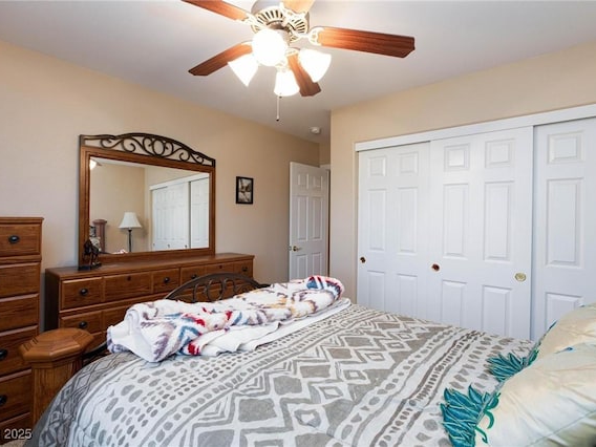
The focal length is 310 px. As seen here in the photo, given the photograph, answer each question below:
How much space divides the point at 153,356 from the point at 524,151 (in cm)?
274

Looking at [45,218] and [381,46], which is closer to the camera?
[381,46]

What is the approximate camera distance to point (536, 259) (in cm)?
228

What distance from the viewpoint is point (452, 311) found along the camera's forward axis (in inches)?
105

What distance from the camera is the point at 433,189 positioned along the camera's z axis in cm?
276

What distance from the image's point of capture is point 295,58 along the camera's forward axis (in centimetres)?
172

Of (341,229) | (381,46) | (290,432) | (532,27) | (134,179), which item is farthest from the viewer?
(341,229)

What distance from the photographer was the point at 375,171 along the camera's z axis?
316 centimetres

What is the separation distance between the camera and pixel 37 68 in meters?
2.32

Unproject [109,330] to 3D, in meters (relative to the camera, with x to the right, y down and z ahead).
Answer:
(-0.78, 0.44, 1.31)

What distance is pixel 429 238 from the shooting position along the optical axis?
278 cm

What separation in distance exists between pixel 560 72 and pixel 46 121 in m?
3.79

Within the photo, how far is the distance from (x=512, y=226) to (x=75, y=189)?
3476mm

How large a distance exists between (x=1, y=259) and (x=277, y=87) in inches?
75.1

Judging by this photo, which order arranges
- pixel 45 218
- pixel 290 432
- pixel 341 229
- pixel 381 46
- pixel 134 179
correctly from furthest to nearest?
pixel 341 229
pixel 134 179
pixel 45 218
pixel 381 46
pixel 290 432

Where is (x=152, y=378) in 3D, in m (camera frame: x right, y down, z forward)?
(-0.49, 0.52, 1.06)

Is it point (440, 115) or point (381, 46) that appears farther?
point (440, 115)

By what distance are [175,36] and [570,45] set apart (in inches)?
106

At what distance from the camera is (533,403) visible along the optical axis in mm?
646

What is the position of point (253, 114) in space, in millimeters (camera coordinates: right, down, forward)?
(-511, -1257, 3595)

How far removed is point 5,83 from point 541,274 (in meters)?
4.07

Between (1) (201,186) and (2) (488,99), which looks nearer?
(2) (488,99)

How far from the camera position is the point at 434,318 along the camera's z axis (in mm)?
2760
